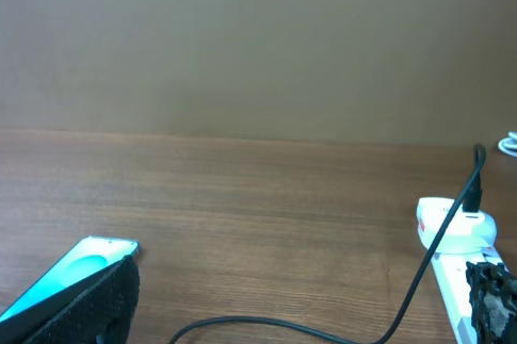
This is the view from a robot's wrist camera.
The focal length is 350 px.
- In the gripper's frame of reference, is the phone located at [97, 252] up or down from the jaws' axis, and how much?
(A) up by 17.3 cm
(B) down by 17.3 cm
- B
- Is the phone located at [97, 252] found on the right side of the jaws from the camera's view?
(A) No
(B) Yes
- A
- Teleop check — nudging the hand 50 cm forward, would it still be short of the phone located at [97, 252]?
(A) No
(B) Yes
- A
